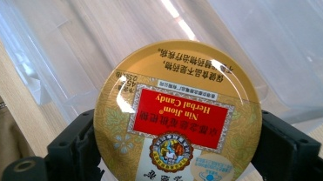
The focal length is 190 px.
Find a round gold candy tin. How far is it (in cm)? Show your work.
Position in the image: (177, 120)
Edges: (94, 121), (260, 121)
Apparent size = 260 - 94 = 166 px
Actual size: about 6.6 cm
Distance from the camera = focal length * actual size / apparent size = 190 * 6.6 / 166 = 7.6 cm
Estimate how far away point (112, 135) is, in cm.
7.6
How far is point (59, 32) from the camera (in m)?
0.230
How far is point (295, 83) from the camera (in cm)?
22.0
